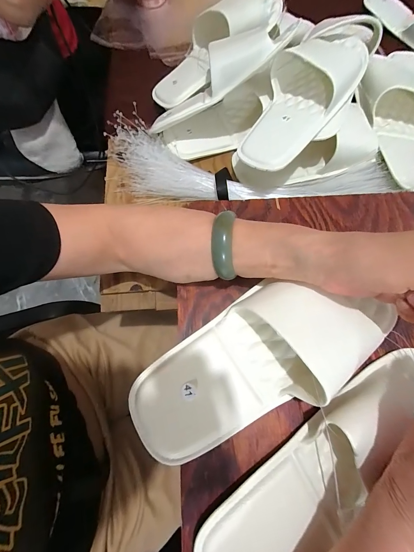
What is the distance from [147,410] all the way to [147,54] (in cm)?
58.7

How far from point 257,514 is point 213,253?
0.703 feet

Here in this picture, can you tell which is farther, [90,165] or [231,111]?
[90,165]

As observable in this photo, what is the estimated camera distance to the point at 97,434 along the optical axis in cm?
34.0

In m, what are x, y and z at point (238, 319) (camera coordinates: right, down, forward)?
(0.032, 0.044, 0.262)

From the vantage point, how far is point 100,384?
1.298 feet

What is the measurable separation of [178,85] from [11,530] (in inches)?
22.17

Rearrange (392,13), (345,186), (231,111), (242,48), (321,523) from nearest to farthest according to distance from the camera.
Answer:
(321,523)
(242,48)
(345,186)
(231,111)
(392,13)

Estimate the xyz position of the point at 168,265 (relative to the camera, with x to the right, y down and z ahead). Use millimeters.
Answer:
(-39, -10, 258)

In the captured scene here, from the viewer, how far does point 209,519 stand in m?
0.198

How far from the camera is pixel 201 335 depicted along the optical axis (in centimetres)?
25.9

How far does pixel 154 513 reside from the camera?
34.5cm

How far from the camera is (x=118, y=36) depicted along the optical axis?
51.5 centimetres

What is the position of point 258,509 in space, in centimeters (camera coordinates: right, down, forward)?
(4.0, 18.2, 20.2)

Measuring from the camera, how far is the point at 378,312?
26.1 cm

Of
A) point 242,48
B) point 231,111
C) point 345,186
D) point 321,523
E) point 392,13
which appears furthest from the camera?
point 392,13

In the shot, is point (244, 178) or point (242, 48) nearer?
point (242, 48)

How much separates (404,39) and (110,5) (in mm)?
617

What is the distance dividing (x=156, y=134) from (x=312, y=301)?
342 millimetres

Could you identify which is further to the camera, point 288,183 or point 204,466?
point 288,183

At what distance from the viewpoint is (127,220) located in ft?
0.820

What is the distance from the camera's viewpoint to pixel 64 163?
60.9 centimetres

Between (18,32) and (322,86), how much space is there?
508 millimetres
